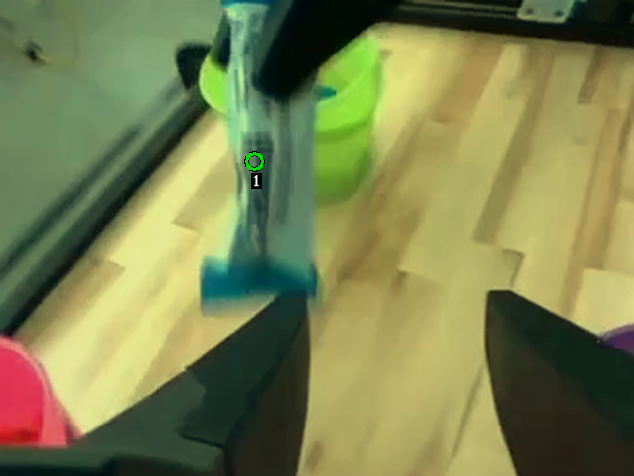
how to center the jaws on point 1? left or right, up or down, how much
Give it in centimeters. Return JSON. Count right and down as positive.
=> {"right_cm": -3.1, "down_cm": -1.4}
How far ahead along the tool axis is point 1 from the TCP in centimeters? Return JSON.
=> {"estimate_cm": 4.8}
